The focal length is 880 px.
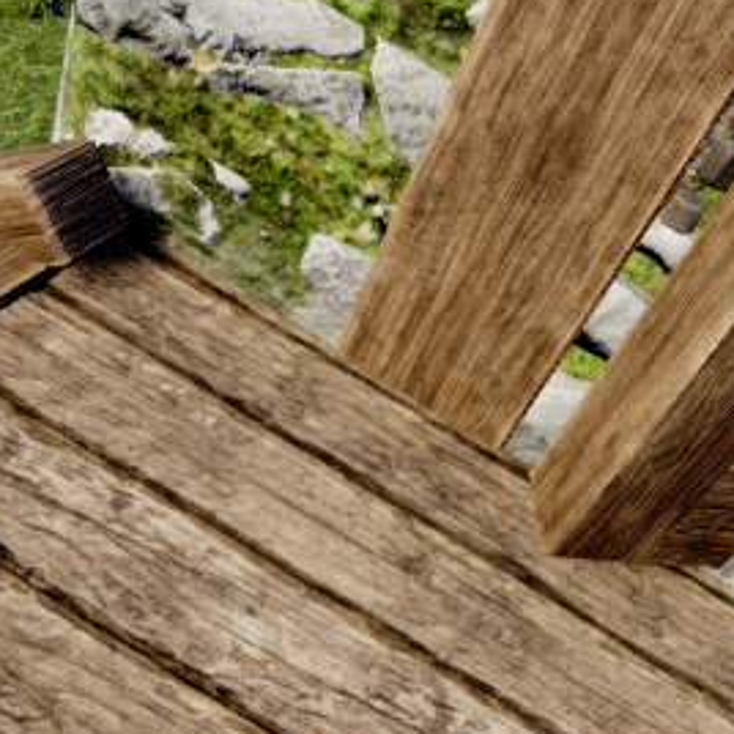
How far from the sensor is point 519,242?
1.57 meters

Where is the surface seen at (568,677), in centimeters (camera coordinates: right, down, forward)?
(37, 54, 159)

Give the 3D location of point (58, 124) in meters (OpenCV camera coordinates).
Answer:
(-0.65, -0.54, 2.02)

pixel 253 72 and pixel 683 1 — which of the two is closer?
pixel 683 1

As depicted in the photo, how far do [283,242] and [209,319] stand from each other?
0.22 m

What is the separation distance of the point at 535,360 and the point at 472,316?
15cm

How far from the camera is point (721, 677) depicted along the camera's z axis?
1678 millimetres

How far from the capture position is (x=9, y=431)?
5.30ft

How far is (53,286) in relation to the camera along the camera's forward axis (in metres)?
1.85

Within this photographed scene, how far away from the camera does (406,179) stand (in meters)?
1.62

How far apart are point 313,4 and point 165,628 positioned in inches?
40.7

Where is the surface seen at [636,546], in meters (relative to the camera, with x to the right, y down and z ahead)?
(0.54, 0.35, 1.72)

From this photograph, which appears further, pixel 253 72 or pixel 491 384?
pixel 491 384

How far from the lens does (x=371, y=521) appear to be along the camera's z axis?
1691 mm

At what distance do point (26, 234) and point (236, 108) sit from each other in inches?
18.0

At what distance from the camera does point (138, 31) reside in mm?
1715

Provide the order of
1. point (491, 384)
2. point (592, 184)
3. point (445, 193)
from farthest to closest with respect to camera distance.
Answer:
1. point (491, 384)
2. point (445, 193)
3. point (592, 184)

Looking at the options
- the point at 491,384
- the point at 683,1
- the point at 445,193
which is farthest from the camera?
the point at 491,384

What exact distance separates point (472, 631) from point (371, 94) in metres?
0.97

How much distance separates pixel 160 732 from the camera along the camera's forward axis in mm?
1376

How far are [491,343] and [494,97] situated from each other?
20.2 inches

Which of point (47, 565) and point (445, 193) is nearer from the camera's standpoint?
point (47, 565)

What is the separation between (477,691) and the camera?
1.55 m
